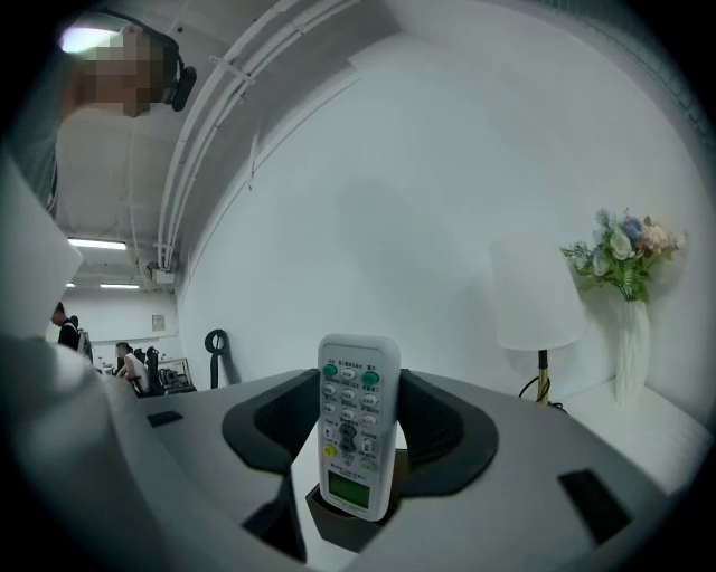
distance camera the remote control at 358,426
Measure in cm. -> Approximately 9.4 cm.
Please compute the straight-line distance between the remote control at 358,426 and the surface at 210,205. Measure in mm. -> I'd say 2770 mm.
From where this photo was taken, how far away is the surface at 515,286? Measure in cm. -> Roughly 20.3 cm.
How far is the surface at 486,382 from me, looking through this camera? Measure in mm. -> Close to 300 mm.
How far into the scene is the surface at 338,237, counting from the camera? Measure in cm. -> The camera is 52.9 cm from the surface at 338,237.
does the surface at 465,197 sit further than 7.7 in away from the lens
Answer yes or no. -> Yes
